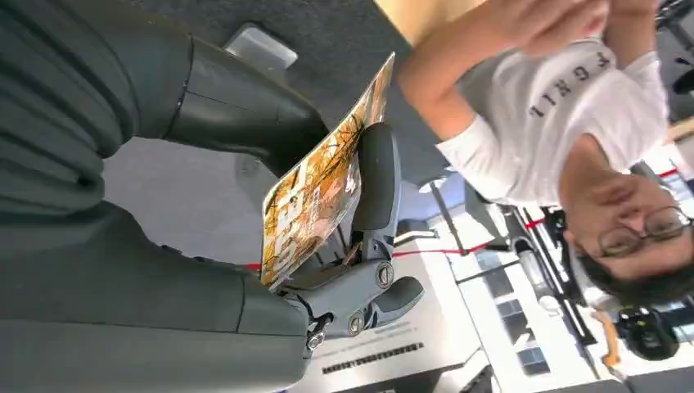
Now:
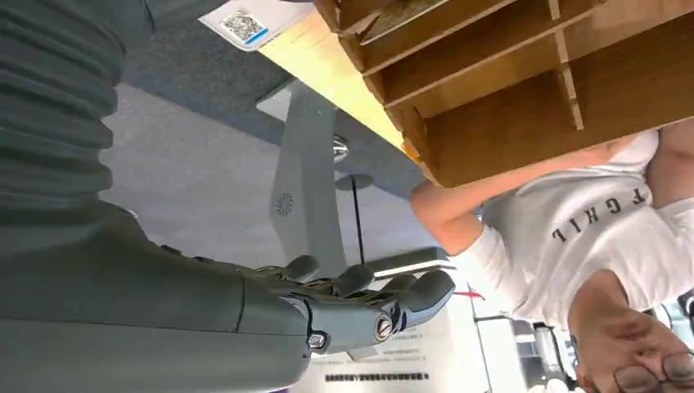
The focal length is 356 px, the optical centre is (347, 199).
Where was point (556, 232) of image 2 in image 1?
[533, 110]
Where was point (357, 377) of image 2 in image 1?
[354, 363]
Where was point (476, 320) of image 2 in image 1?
[457, 282]
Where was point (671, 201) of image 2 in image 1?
[633, 58]
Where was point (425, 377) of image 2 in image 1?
[420, 346]
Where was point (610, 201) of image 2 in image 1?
[577, 69]
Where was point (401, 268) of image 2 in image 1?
hidden
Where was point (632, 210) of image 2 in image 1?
[599, 74]
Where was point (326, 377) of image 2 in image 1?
[323, 370]
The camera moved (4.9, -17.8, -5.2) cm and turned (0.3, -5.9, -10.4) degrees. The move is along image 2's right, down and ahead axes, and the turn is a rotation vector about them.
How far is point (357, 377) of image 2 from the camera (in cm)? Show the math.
Match in image 1: (354, 363)
Lens distortion: small
Corrected for the turn = (354, 363) rotated by (-0.3, 5.9, 10.4) degrees = (361, 368)
Parallax in y = 368 - 377 = -9 px, too small to triangulate
Estimated depth: about 525.9 cm
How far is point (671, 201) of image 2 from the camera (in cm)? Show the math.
Match in image 1: (633, 58)
Lens distortion: small
Corrected for the turn = (633, 58) rotated by (-0.3, 5.9, 10.4) degrees = (722, 109)
Parallax in y = 109 - 201 = -92 px
Pixels from centre = 109 - 199 = -90 px
Depth = (focal length * move down - pixels from centre * move ahead) / parallax = (356 * (-17.8) - (-90) * (-5.2)) / (-92) = (-6336.8 - 468) / (-92) = -6804.8 / (-92) = 74.0 cm
